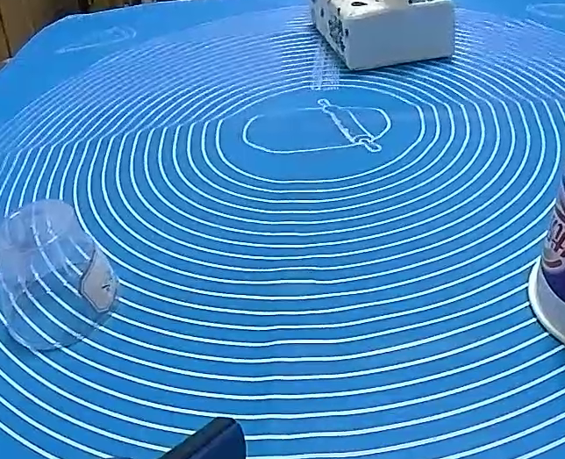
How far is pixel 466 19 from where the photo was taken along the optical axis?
57.6 centimetres

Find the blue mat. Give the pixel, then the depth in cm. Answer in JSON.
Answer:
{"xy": [346, 244], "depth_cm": 32.7}

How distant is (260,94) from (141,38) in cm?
21.2

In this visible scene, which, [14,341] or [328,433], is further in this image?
[14,341]

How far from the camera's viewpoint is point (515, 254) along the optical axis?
0.996 feet

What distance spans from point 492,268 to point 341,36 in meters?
0.257

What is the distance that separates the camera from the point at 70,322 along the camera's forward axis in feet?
1.007

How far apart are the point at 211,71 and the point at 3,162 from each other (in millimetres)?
186

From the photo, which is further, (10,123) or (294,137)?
(10,123)

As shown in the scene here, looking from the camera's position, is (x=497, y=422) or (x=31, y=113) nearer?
(x=497, y=422)

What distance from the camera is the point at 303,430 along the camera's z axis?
24.1cm

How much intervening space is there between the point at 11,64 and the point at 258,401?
0.530m

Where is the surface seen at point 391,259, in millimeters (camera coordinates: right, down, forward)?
(53, 14, 314)

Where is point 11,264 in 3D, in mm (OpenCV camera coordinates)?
(-127, 14, 287)

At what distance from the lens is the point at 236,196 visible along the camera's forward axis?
0.375 metres

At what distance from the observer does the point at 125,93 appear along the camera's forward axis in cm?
52.1

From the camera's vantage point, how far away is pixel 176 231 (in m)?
0.356

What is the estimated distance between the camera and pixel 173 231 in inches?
14.05
